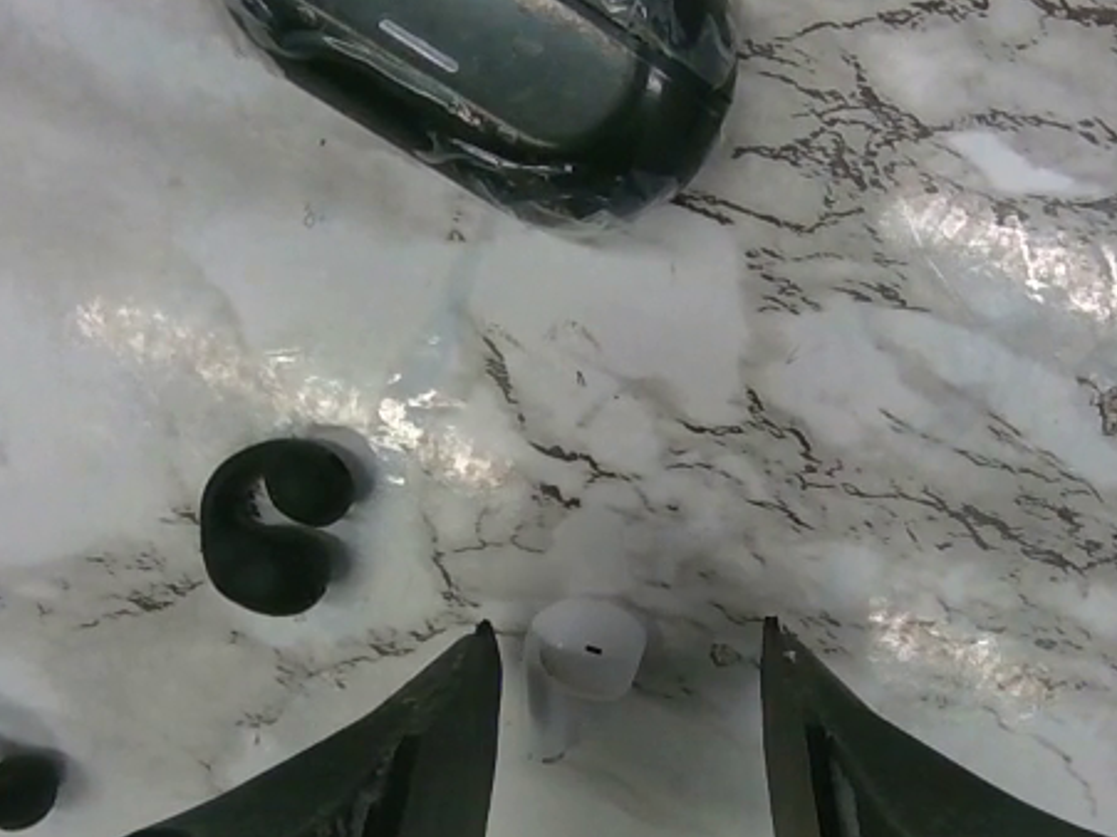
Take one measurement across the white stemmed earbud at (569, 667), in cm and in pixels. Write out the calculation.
True size ≈ 1.7 cm
Opposite edges: (530, 626), (602, 701)
Size in the image = √((602 - 530)² + (701 - 626)²) = 104 px
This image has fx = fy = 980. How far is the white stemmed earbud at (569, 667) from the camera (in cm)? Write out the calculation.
Distance = focal length × true size / size in the image = 980 × 1.7 / 104 = 16.0 cm
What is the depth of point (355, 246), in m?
0.14
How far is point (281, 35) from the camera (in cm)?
11.2
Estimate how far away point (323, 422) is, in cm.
15.0
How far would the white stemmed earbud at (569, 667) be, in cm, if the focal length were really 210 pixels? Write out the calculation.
Distance = focal length × true size / size in the image = 210 × 1.7 / 104 = 3.4 cm
